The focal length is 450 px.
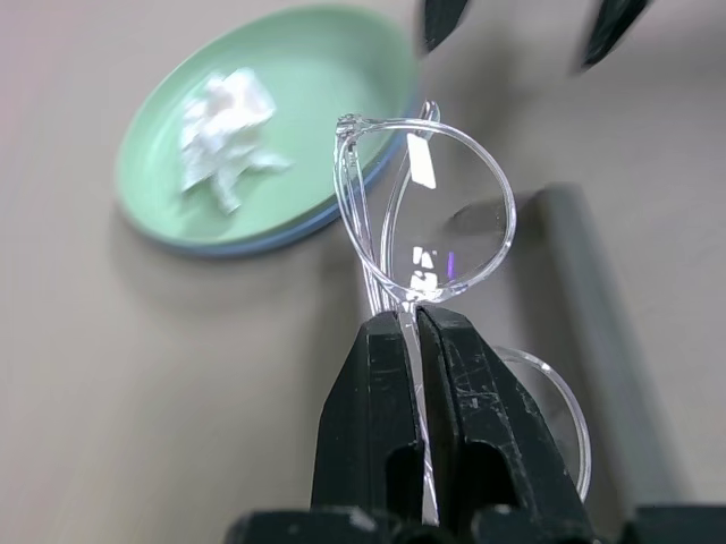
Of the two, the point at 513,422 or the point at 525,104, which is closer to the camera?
the point at 513,422

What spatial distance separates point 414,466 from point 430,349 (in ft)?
0.078

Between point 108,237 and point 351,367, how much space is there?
272 mm

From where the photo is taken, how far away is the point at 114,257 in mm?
279

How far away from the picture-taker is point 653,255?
195 mm

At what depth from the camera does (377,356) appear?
76mm

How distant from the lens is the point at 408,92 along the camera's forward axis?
0.246 metres

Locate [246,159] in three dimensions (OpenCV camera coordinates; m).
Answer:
(-0.073, -0.071, 0.277)

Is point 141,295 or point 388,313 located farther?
point 141,295

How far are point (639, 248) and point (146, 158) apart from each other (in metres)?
0.291

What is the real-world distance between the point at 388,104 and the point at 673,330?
184mm

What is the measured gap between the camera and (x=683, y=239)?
0.196 meters

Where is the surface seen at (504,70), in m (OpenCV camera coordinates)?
(0.082, -0.119, 0.260)

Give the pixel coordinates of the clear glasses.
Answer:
[454, 217]

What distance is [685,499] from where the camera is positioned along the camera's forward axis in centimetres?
15.5

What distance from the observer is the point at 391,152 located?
19.5 centimetres

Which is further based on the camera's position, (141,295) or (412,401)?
(141,295)

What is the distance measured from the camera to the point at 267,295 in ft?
0.775
